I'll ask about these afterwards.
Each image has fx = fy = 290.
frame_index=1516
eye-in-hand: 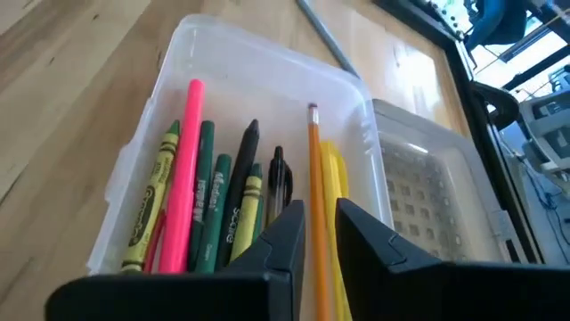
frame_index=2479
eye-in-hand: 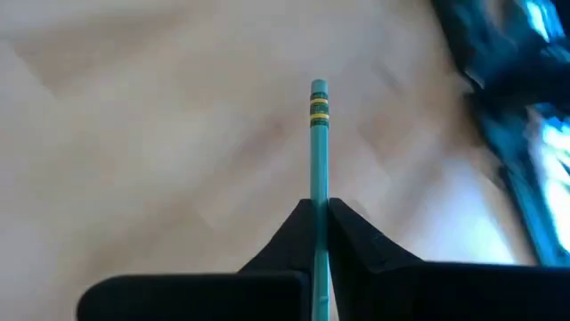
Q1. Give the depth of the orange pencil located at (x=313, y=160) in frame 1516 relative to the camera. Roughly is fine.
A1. approximately 195 mm

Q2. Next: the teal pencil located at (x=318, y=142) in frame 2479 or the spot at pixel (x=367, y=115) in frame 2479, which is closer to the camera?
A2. the teal pencil located at (x=318, y=142) in frame 2479

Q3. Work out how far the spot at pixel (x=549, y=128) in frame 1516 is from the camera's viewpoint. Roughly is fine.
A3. approximately 1632 mm

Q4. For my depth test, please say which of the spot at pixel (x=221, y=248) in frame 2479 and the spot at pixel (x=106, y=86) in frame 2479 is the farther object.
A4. the spot at pixel (x=221, y=248) in frame 2479

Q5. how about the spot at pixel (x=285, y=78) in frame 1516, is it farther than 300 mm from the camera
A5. no

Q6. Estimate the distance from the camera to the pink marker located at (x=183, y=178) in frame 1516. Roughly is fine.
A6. approximately 142 mm

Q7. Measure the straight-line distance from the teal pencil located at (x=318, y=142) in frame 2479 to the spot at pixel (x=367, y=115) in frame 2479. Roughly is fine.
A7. approximately 159 mm

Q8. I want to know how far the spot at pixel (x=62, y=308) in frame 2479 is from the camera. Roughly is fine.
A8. approximately 141 mm

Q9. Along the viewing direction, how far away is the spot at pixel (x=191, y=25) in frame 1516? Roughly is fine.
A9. approximately 165 mm

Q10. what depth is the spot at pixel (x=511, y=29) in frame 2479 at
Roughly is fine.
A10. approximately 323 mm

